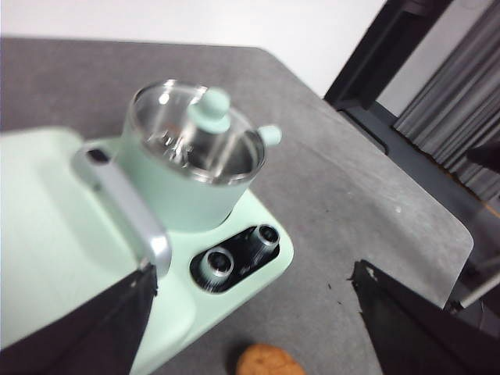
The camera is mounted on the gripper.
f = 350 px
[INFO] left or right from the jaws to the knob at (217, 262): Left
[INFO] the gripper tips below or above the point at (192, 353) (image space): Above
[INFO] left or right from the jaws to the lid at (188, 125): Left
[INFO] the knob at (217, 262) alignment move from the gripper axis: 4 centimeters to the left, 13 centimeters down
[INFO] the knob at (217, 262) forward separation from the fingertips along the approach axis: 22 centimeters
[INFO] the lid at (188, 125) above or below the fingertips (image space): Above
